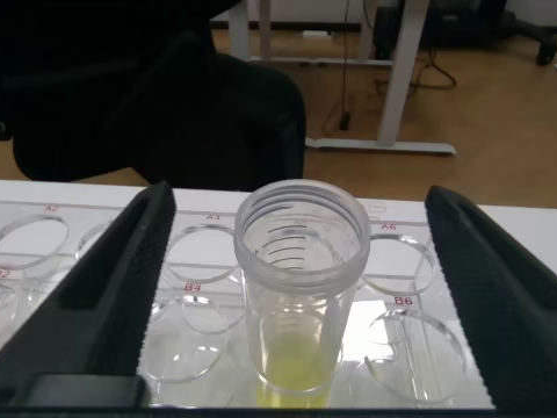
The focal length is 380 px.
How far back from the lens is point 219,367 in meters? 0.17m
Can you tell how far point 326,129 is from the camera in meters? 1.75m
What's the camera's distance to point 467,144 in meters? 1.64m
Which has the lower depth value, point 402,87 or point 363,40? Point 402,87
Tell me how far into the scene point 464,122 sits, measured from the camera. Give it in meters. 1.78m
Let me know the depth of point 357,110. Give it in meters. 1.89m
